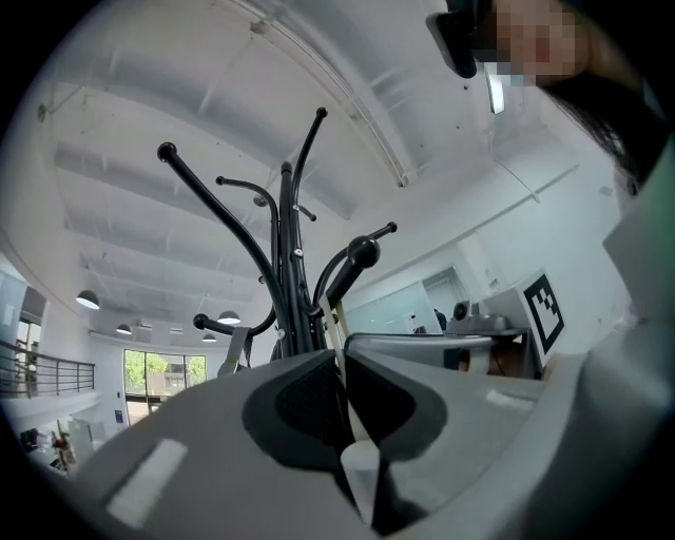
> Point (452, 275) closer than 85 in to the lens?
nope
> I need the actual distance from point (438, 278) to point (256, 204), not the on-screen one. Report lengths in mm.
4173 mm
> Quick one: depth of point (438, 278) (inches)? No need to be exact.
146 in
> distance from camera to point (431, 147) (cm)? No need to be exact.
184 cm
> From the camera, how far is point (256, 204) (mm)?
1590 mm
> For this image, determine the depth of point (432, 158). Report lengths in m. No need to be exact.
2.02 m
